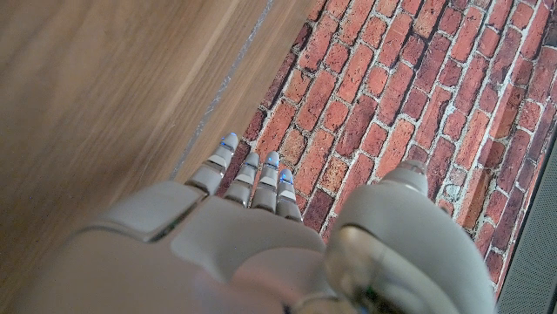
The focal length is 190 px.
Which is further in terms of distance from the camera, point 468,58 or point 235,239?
point 468,58

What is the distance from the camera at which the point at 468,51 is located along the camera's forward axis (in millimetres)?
616

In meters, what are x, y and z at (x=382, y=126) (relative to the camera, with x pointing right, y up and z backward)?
(0.301, 0.102, -0.579)

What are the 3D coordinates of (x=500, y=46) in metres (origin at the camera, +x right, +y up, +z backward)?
(0.705, 0.348, -0.624)

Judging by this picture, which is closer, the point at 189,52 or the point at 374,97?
the point at 189,52

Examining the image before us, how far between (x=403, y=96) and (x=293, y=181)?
0.414 metres

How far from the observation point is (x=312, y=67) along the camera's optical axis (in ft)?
1.906

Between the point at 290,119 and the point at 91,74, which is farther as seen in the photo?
the point at 290,119

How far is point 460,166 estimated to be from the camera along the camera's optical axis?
584mm

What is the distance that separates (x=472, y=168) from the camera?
58.6 centimetres

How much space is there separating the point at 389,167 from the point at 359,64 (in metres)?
0.299

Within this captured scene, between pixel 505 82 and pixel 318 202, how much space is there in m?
0.699

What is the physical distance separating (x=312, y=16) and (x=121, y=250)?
71.3 centimetres

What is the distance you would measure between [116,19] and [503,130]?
0.926 meters

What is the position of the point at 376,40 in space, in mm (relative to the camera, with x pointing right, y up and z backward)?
(293, 354, -602)

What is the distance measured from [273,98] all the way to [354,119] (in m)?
0.247

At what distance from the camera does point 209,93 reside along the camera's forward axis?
0.265 meters

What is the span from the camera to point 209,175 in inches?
4.24

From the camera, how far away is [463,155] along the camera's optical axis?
58.7 centimetres

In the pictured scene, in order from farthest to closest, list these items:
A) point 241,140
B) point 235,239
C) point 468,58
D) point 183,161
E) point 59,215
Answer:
point 468,58 > point 241,140 > point 183,161 > point 59,215 > point 235,239

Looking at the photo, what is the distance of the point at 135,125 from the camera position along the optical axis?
0.562 ft

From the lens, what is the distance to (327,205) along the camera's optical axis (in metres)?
0.548

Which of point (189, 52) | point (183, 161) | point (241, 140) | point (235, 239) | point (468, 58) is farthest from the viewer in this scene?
point (468, 58)
